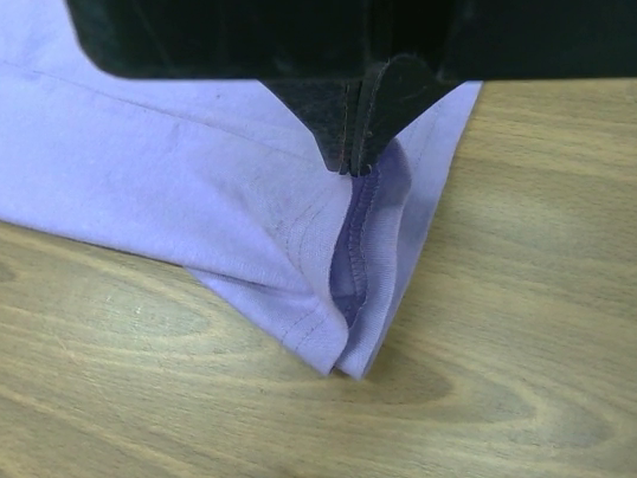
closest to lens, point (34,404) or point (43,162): point (34,404)
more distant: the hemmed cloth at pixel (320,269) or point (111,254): point (111,254)
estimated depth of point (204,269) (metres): 0.186
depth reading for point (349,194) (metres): 0.179
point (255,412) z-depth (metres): 0.171
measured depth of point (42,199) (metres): 0.212
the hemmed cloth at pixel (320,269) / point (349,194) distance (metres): 0.031
